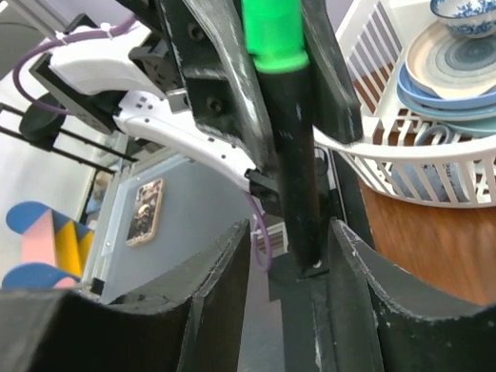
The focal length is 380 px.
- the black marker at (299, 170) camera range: 11.5 centimetres
